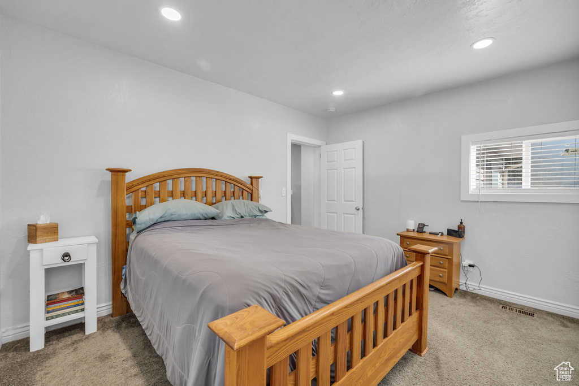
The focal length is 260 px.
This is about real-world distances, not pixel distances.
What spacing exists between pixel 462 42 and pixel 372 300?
2.27 meters

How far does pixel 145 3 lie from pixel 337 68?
173cm

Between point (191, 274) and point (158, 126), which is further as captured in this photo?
point (158, 126)

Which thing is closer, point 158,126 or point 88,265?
point 88,265

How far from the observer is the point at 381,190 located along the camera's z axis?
3881 mm

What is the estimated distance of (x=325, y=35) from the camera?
212 centimetres

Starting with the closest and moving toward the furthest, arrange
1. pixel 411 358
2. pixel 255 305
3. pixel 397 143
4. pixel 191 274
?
pixel 255 305, pixel 191 274, pixel 411 358, pixel 397 143

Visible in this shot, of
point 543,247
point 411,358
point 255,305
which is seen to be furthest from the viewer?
point 543,247

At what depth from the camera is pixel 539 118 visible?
264 centimetres

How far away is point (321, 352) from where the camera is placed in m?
1.01

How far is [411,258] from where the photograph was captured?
125 inches

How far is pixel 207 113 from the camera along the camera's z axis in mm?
3045

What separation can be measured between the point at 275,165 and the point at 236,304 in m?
2.99

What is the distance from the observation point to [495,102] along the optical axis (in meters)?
2.89

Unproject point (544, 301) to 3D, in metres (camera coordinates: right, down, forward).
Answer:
(2.54, 1.08, 2.59)

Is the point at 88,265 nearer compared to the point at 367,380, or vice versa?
the point at 367,380

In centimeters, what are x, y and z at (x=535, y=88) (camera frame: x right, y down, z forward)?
(251, -107, 266)

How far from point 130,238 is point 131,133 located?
1.00 metres

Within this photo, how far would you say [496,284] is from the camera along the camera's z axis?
9.48 feet

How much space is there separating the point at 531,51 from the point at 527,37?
322 millimetres

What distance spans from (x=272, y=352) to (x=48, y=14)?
8.96 ft

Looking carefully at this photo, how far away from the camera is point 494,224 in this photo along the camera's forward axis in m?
2.90

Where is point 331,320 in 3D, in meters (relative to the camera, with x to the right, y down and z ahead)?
(0.17, 0.51, 1.03)
